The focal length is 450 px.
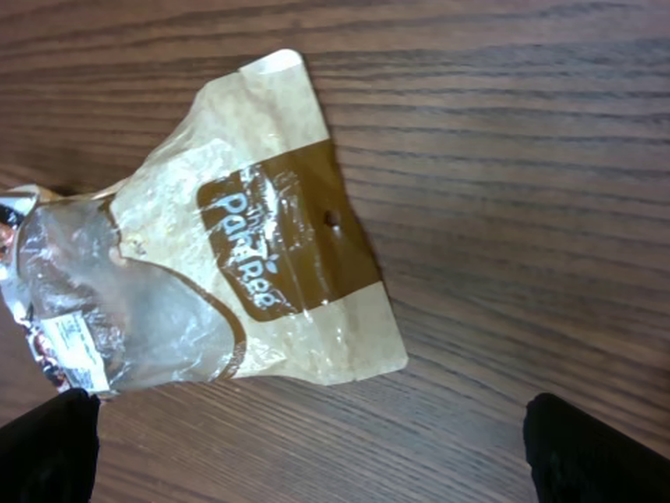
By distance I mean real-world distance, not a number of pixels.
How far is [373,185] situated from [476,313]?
72mm

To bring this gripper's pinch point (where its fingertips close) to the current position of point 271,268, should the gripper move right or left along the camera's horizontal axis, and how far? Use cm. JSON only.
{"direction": "left", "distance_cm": 2.5}

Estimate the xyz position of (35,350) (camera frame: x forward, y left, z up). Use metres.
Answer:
(0.272, 0.184, -0.061)

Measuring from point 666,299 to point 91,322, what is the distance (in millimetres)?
266

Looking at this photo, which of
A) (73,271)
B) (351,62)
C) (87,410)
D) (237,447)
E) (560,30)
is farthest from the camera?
(237,447)

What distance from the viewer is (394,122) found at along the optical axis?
0.194 m

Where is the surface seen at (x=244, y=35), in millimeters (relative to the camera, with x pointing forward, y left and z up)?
(209, 42, 101)

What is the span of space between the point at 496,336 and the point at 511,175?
0.225 feet

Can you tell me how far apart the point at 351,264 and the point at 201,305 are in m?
0.073

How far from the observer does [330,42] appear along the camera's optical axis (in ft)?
0.644

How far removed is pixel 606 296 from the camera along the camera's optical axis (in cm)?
18.0

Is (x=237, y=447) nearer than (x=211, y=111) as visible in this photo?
No

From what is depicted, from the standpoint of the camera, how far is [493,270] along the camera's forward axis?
192 mm

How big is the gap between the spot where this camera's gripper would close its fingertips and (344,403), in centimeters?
14.2

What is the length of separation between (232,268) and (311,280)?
0.118 feet

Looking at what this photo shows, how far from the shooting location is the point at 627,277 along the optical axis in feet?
0.577

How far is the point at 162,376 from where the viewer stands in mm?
237

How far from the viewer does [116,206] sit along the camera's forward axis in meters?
0.210

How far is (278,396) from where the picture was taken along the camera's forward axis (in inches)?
9.60

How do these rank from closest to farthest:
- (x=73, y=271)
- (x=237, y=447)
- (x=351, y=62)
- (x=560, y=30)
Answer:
(x=560, y=30), (x=351, y=62), (x=73, y=271), (x=237, y=447)

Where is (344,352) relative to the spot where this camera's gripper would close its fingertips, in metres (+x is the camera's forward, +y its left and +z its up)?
(0.118, -0.007, -0.013)

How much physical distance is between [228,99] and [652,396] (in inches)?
8.37

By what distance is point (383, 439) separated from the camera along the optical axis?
22.7cm

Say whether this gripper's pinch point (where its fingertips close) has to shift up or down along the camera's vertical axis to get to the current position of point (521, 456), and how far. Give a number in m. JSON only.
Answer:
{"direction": "down", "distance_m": 0.057}

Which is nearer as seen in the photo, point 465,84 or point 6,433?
point 6,433

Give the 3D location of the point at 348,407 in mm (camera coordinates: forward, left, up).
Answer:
(230, -7, -79)

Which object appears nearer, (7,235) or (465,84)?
(465,84)
